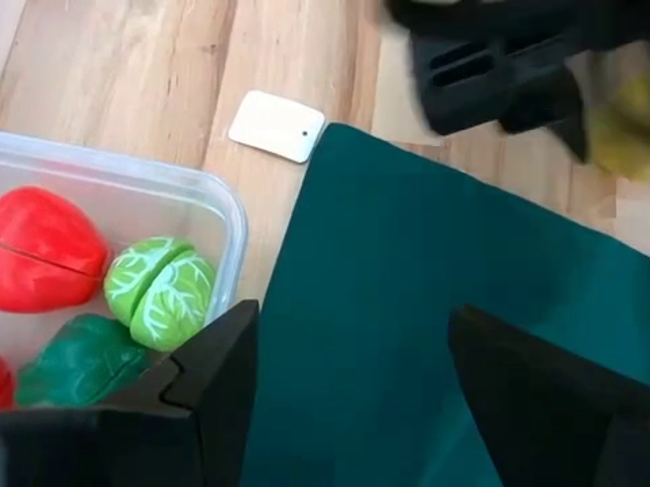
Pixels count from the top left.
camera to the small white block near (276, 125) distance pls 25.9 centimetres.
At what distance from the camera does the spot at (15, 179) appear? 25.1 centimetres.
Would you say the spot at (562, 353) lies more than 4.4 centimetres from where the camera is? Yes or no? Yes.
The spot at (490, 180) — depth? 25.2 centimetres.
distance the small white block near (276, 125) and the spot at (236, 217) 10.5 centimetres.
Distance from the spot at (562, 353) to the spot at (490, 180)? 18.7 centimetres.
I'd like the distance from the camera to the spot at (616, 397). 6.5 centimetres.
